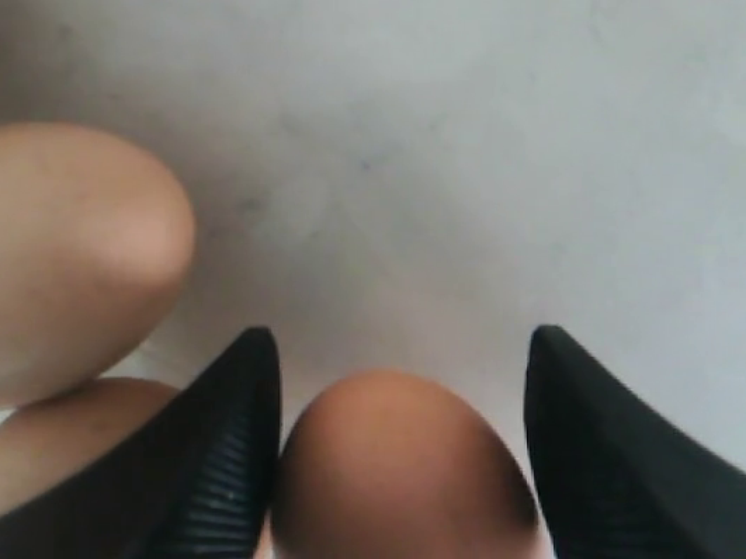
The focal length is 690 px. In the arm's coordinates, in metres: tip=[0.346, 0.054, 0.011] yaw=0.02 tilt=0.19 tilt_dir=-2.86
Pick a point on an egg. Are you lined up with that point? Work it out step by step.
Egg: pixel (395, 474)
Going straight down, the gripper lands at: (407, 376)
Error right in the image ≈ 0.002 m
Error up in the image ≈ 0.004 m
Image right, in the arm's axes = (cos(yaw), sin(yaw)) = (cos(0.02), sin(0.02)) = (1.000, 0.020)
Image up, in the arm's axes = (-sin(yaw), cos(yaw)) = (-0.020, 1.000)
Move = error right × image right + error up × image up = 0.002 × (1.000, 0.020) + 0.004 × (-0.020, 1.000) = (0.002, 0.004) m
Target = tip + move = (0.346, 0.054) + (0.002, 0.004) = (0.348, 0.058) m
Distance to move = √(0.002² + 0.004²) = 0.004 m
Lined up (within 0.02 m)? 0.004 < 0.02, so yes
